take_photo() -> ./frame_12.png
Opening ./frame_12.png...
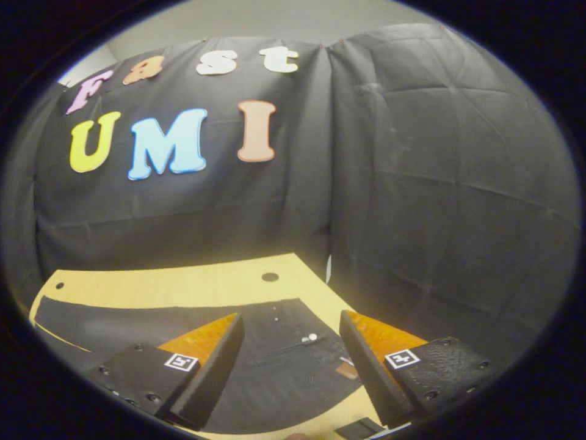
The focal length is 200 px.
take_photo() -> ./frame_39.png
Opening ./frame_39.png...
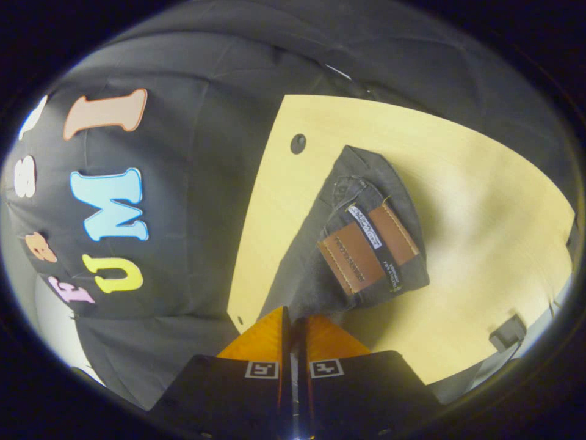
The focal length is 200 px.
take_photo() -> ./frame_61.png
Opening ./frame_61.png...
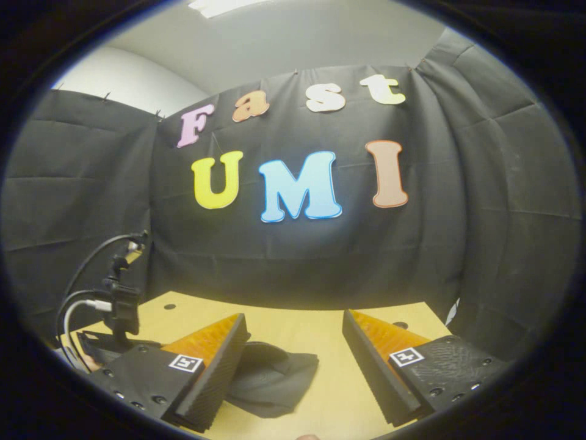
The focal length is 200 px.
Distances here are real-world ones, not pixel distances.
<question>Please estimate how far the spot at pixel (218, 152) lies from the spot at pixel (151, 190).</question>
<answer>59.6 cm.</answer>
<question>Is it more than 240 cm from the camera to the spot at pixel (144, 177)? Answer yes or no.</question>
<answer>No.</answer>
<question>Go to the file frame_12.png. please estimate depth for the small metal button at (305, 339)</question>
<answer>30.3 cm.</answer>
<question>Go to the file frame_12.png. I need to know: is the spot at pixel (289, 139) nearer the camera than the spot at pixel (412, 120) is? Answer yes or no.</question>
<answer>No.</answer>
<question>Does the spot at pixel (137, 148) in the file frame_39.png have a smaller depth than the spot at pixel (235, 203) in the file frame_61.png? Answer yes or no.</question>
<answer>Yes.</answer>
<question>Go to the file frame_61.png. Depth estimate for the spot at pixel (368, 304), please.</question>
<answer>69.5 cm.</answer>
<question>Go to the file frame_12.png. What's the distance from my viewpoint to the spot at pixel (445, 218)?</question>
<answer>43.3 cm.</answer>
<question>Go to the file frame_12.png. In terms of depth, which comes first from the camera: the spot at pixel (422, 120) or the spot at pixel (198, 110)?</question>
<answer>The spot at pixel (422, 120).</answer>
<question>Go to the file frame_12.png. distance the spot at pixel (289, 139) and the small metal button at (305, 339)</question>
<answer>81.9 cm.</answer>
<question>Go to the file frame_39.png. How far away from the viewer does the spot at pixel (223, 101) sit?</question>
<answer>48.9 cm.</answer>
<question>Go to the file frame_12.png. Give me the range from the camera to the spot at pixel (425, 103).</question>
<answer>41.1 cm.</answer>
